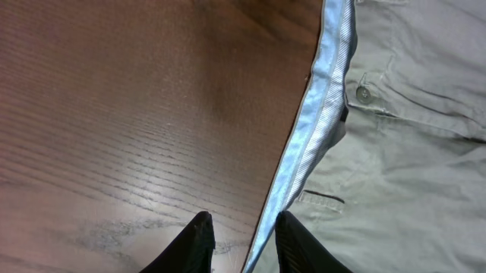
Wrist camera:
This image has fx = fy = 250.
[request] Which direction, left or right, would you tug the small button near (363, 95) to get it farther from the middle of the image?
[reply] right
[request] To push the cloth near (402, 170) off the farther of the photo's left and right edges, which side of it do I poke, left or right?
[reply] right
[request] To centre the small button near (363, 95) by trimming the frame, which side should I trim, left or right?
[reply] left
